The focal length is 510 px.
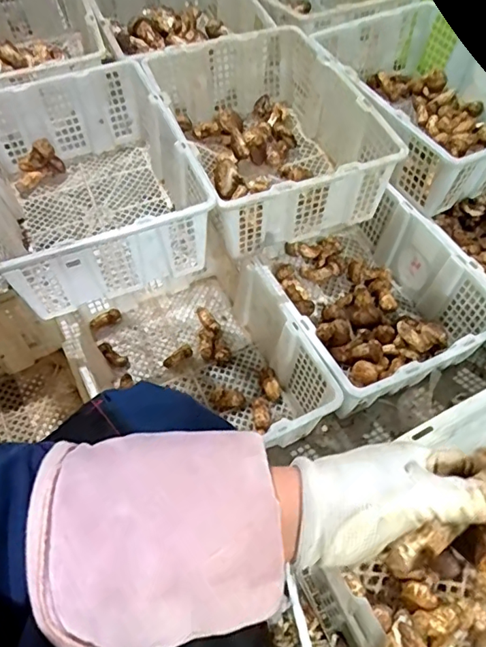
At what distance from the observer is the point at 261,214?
33.36 inches

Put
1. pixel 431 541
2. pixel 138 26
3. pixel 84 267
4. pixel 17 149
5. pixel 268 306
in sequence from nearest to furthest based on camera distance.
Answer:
pixel 431 541 < pixel 84 267 < pixel 268 306 < pixel 17 149 < pixel 138 26

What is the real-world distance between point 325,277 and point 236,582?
892 millimetres

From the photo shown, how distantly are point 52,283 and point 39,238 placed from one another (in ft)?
0.693

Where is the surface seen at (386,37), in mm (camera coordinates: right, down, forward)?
(336, -668, 1180)

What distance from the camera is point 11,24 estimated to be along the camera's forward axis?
129.9cm

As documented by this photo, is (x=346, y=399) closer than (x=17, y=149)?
Yes

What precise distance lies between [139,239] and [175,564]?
0.593 meters

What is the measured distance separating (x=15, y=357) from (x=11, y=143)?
431 mm

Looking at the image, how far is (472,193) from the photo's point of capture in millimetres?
1033

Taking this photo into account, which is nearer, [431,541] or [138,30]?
[431,541]

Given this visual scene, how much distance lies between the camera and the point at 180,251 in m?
0.845

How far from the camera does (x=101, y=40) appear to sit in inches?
42.33

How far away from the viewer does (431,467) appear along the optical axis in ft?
1.108

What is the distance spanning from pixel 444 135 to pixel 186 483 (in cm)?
107.2

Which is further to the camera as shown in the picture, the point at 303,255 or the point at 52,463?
the point at 303,255

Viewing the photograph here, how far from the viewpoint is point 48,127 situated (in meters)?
1.022

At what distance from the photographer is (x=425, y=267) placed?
1048 millimetres

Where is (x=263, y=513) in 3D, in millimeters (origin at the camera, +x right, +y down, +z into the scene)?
(11, 104, 277)

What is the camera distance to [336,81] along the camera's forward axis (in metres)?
0.949

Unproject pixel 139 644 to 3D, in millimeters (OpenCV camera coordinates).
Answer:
(-57, 179, 282)

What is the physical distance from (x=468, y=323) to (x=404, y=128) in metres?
0.385

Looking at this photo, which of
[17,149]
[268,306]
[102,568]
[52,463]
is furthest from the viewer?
[17,149]
